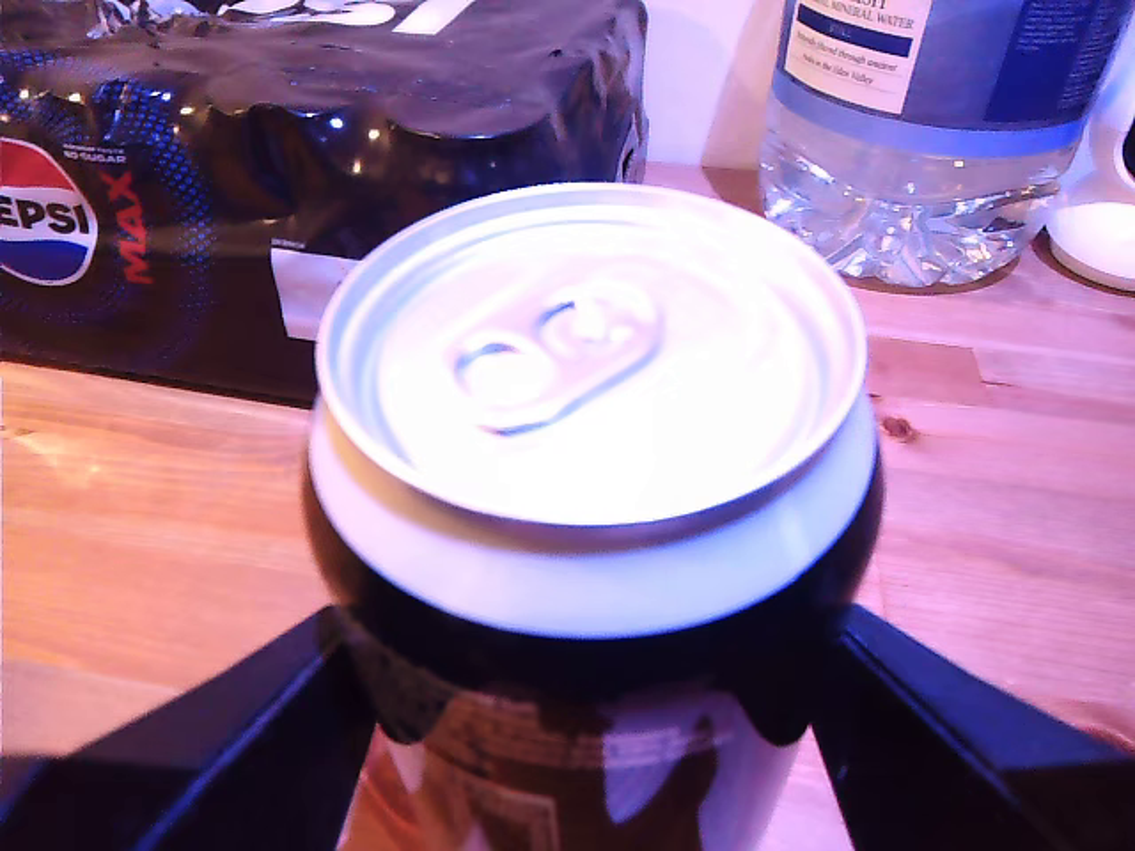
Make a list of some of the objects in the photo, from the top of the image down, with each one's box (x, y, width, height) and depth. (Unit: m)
- clear plastic water bottle: [761, 0, 370, 287], 0.358 m
- black Pepsi Max multipack: [0, 0, 647, 404], 0.279 m
- white object: [1046, 25, 89, 266], 0.410 m

